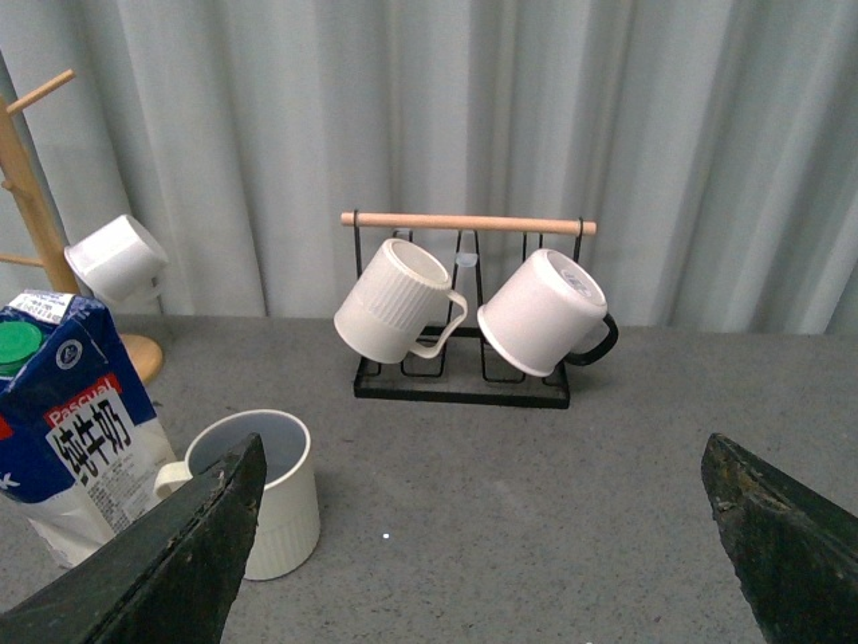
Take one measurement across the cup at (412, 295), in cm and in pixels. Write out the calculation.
Real span ≈ 11.4 cm
Endpoints: (370, 358), (437, 261)
Apparent span = √((437 - 370)² + (358 - 261)²) = 118 px
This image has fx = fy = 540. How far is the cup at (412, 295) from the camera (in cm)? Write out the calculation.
Depth = focal length × real span / apparent span = 540 × 11.4 / 118 = 52.2 cm
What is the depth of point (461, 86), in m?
0.56
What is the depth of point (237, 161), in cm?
61.8
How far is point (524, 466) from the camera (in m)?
0.48
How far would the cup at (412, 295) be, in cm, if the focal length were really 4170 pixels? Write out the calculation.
Depth = focal length × real span / apparent span = 4170 × 11.4 / 118 = 402.9 cm
